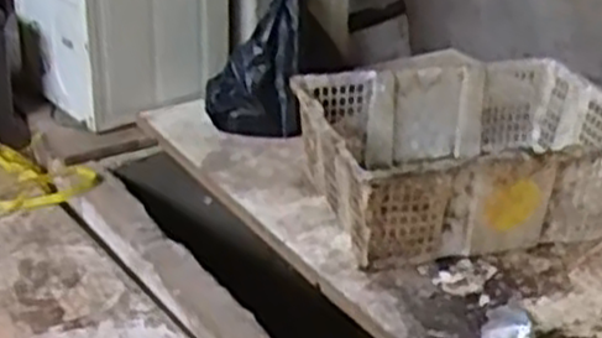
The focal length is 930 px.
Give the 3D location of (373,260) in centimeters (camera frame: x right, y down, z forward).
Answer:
(10.1, 12.7, 129.0)

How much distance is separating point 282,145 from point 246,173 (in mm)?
109

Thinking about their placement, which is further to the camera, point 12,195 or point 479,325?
point 12,195

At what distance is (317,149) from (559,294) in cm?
42.9

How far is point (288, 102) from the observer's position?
1633mm

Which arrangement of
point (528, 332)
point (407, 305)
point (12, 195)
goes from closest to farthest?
1. point (528, 332)
2. point (407, 305)
3. point (12, 195)

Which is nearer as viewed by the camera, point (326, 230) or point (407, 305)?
point (407, 305)

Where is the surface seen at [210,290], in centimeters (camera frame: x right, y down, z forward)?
(-12.7, 17.1, 131.3)

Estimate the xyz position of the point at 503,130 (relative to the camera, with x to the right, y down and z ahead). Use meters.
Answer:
(0.352, -0.066, 1.610)

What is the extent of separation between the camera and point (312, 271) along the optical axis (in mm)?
1281

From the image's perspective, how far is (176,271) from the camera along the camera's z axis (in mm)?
1370

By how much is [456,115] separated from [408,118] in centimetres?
8.1

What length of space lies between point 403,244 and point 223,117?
0.51m

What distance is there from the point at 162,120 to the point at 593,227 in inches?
30.95

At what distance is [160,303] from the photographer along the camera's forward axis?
128.4 cm

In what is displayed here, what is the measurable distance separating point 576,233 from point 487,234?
0.551 ft

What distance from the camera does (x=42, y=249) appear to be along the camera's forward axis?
1392 millimetres

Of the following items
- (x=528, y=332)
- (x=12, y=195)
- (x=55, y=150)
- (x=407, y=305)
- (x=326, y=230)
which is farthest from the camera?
(x=55, y=150)

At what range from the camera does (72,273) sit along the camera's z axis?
134.7 cm

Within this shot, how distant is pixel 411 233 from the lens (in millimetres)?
1277

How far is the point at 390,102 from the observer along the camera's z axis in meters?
1.54

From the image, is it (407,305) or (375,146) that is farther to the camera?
(375,146)

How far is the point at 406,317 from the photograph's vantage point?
1210 millimetres
